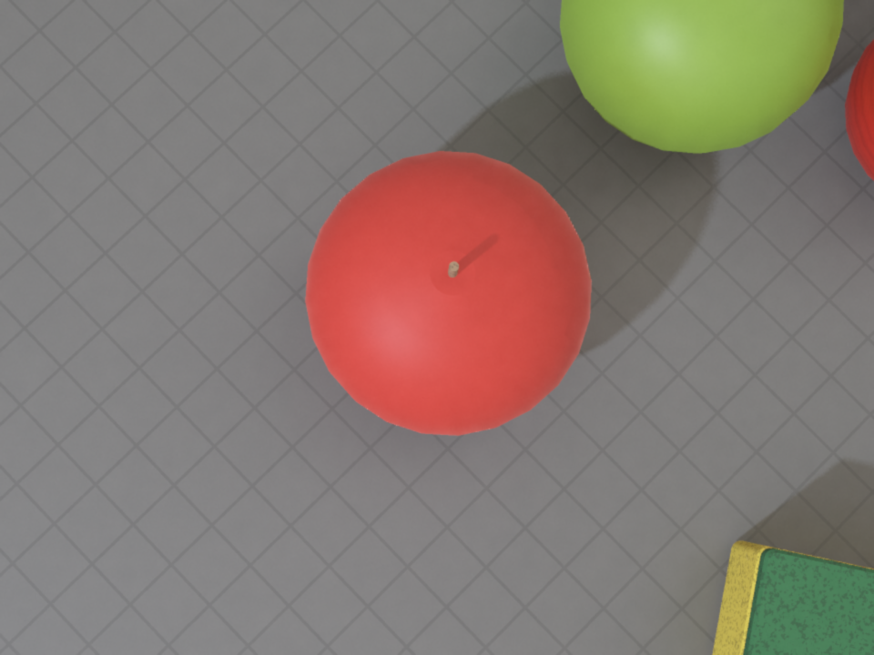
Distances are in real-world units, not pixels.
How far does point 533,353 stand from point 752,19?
0.108 metres

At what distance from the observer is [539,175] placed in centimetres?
38.7

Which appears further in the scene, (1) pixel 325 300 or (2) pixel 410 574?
(2) pixel 410 574

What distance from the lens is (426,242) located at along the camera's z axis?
1.008ft

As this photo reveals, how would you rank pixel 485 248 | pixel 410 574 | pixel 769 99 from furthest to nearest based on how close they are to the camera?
1. pixel 410 574
2. pixel 769 99
3. pixel 485 248

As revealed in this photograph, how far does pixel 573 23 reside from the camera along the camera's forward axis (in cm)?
34.3

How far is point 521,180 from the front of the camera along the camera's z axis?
0.325m

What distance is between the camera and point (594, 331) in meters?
0.381

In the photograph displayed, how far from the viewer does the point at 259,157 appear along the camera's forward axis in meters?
0.386

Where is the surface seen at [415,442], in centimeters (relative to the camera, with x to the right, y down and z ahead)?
(-0.7, 3.7, 37.6)

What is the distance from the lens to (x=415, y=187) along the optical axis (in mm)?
315

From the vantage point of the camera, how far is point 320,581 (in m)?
0.371

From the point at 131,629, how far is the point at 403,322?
14.4cm

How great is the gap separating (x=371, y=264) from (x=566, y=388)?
3.87 inches

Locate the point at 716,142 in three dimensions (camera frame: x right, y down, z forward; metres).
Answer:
(0.082, -0.054, 0.344)

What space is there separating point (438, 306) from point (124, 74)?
0.155 meters

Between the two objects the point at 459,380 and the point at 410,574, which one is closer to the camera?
the point at 459,380

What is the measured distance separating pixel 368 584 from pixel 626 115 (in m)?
0.166

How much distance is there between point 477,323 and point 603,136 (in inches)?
4.46

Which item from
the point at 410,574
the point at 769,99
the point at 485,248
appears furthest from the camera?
the point at 410,574

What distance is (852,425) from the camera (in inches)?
14.94

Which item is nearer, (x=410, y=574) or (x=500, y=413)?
(x=500, y=413)

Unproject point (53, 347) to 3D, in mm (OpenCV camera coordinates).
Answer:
(-124, 6, 377)
